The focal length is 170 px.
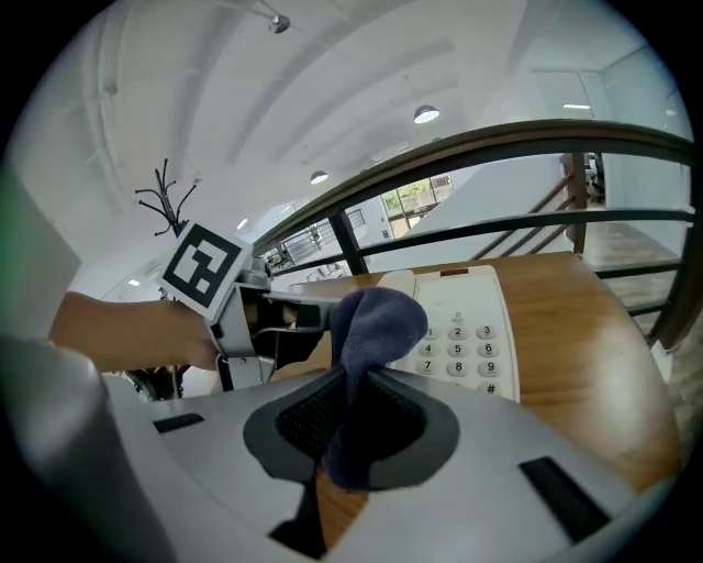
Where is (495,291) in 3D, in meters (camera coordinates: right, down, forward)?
(0.178, 0.007, 0.172)

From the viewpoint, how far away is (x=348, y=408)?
92mm

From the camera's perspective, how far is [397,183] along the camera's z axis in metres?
0.405

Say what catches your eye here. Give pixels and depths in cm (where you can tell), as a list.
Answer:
- white telephone (469,327): 15.9 cm
- dark blue cloth (374,320)
- keypad (471,350)

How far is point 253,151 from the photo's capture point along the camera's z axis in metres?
3.830

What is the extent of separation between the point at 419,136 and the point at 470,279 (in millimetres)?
8710

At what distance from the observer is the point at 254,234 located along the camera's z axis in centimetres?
839.2

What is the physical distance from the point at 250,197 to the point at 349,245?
770.5cm

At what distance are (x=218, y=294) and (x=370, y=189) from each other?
471 mm

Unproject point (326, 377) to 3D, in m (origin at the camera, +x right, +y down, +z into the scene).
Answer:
(-0.016, 0.052, 0.086)

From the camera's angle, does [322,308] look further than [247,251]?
Yes

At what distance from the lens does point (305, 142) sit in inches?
176.94

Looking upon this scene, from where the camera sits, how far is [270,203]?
6.912 metres

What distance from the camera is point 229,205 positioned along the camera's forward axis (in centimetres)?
555.2

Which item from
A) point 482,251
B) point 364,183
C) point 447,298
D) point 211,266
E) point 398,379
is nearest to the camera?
point 398,379

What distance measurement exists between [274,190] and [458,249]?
24.257 feet

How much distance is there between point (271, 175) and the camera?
210.12 inches

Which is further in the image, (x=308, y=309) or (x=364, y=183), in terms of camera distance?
(x=364, y=183)
